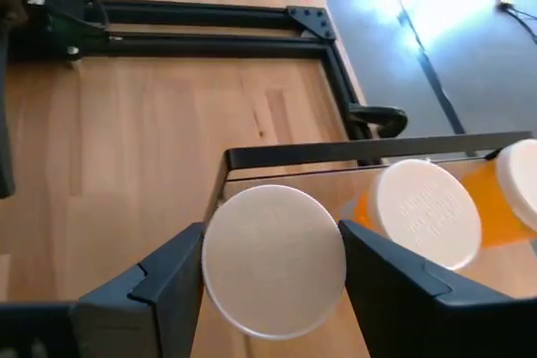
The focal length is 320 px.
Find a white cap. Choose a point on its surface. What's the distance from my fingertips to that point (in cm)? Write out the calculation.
Where the fingertips would meet: pixel (276, 235), depth ≈ 10.9 cm
White cap: pixel (422, 208), depth ≈ 12.2 cm
Forward = object depth − fingertip depth = 12.2 − 10.9 = 1.3 cm
Right of the fingertips ≈ 5.7 cm
Down from the fingertips ≈ -0.8 cm
Straight-line distance = √(forward² + right² + down²) = √(1.3² + 5.7² + (-0.8)²) = 5.9 cm
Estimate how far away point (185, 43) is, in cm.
38.8
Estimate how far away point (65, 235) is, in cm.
28.5
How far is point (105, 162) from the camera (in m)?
0.320
